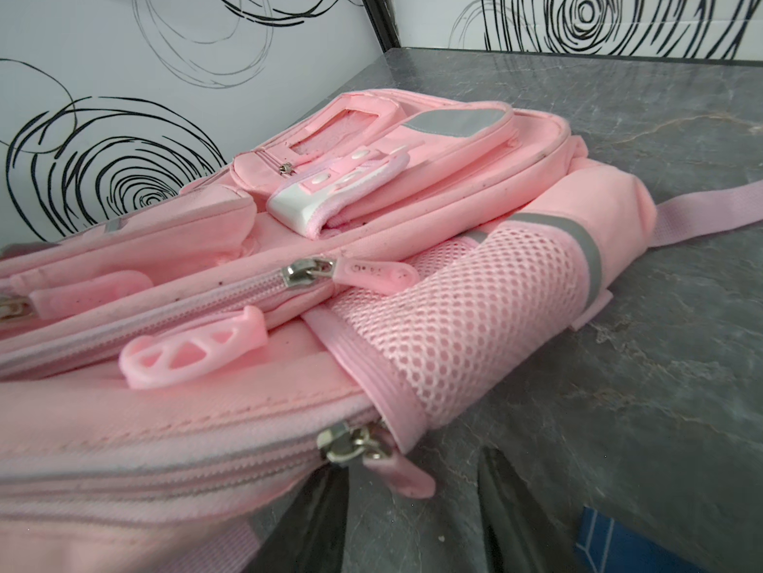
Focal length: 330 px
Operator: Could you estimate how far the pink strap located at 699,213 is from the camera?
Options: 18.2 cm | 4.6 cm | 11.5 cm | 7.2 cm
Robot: 18.2 cm
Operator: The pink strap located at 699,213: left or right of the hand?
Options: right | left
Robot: right
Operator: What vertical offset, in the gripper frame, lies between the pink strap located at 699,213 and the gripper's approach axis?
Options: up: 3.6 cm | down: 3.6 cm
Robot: up: 3.6 cm
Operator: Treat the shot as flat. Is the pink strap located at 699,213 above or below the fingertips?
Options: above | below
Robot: above
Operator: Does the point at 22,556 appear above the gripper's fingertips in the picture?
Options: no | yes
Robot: no
